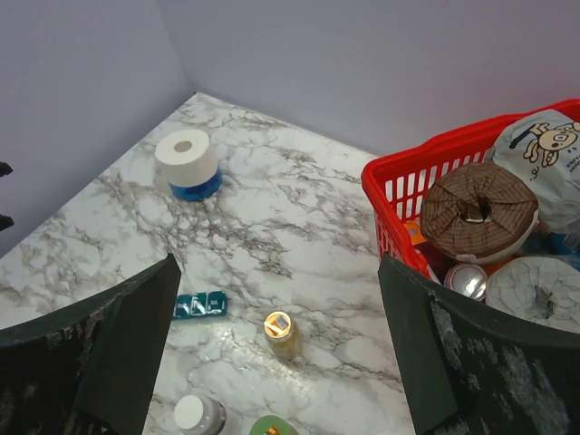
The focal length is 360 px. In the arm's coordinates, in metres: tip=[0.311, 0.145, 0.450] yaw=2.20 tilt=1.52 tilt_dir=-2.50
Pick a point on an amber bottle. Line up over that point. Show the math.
Amber bottle: pixel (281, 333)
Where the gripper would land: (326, 418)
Error right in the picture: about -0.049 m
Error up in the picture: about 0.090 m
Picture right, in the arm's axes = (cos(yaw), sin(yaw)) = (cos(2.20), sin(2.20)) = (-0.589, 0.808)
Picture up, in the arm's axes = (-sin(yaw), cos(yaw)) = (-0.808, -0.589)
Move = error right * picture right + error up * picture up = -0.049 * (-0.589, 0.808) + 0.090 * (-0.808, -0.589) = (-0.044, -0.093) m
New position = tip + move = (0.311, 0.145) + (-0.044, -0.093) = (0.267, 0.052) m
Length of the move = sqrt((-0.044)^2 + (-0.093)^2) = 0.103 m
Lined up before moving (within 0.02 m)? 0.103 >= 0.02, so no
